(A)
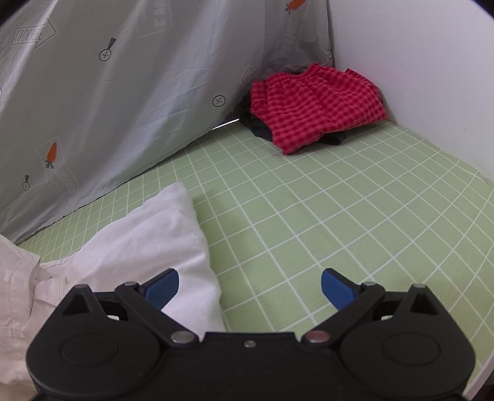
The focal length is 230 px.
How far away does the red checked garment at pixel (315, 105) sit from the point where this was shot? About 14.7 inches from the camera.
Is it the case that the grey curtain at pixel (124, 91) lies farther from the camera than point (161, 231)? yes
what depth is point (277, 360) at I'd estimate 1.8 inches.
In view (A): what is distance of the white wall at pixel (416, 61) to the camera It's roughly 10.6 inches from the lens.
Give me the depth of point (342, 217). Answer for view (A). Maybe 10.8 inches.
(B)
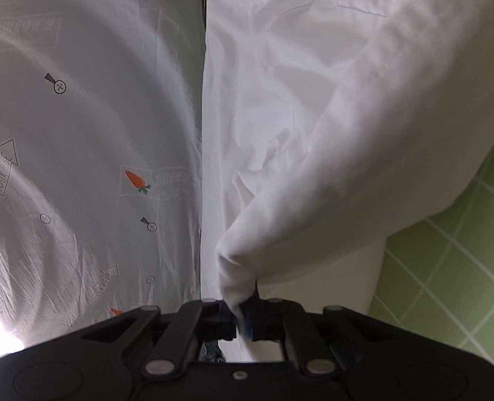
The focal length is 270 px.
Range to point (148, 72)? Somewhere near 17.8 inches.
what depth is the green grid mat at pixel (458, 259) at 4.6 inches.
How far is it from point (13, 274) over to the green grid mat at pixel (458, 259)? About 32.7 inches apart.
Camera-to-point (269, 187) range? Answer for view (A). Roughly 13.5 inches.
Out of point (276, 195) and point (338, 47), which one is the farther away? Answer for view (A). point (338, 47)
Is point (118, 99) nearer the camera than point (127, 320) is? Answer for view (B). no
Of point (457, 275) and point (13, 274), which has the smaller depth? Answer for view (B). The nearer one is point (457, 275).
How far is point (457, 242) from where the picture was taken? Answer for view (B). Close to 4.6 inches.
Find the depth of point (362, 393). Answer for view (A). The depth is 1.3 inches.
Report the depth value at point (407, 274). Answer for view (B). I'd estimate 6.0 inches.
